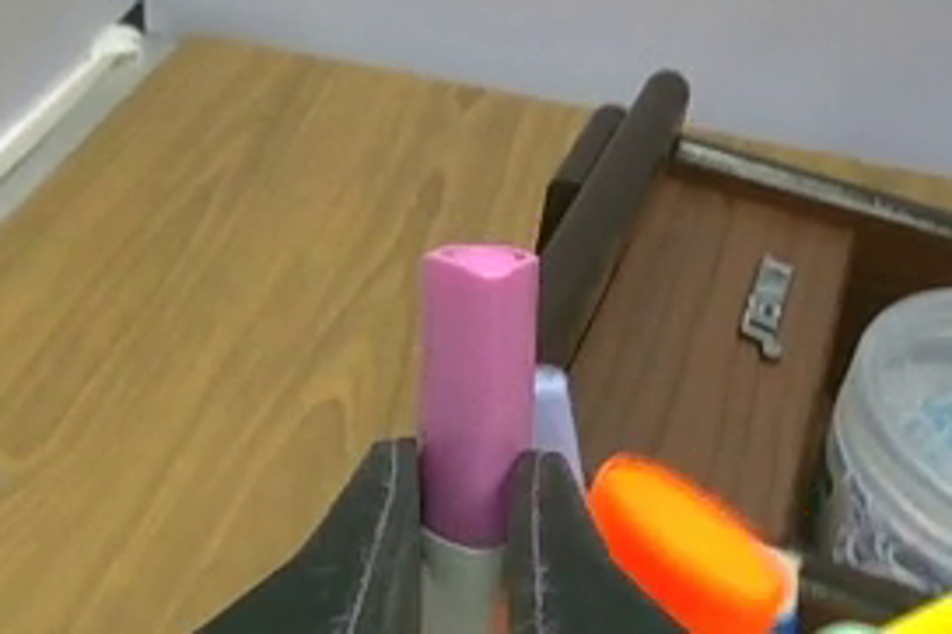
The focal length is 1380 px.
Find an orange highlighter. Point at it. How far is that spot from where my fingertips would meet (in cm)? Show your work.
Where the fingertips would meet: pixel (475, 481), depth ≈ 14.9 cm
Orange highlighter: pixel (701, 562), depth ≈ 15.0 cm
Forward = object depth − fingertip depth = 15.0 − 14.9 = 0.1 cm
Right of the fingertips ≈ 2.5 cm
Down from the fingertips ≈ 0.9 cm
Straight-line distance = √(forward² + right² + down²) = √(0.1² + 2.5² + 0.9²) = 2.7 cm
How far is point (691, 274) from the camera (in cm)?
24.8
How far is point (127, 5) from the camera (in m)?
0.615
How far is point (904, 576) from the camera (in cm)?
19.7
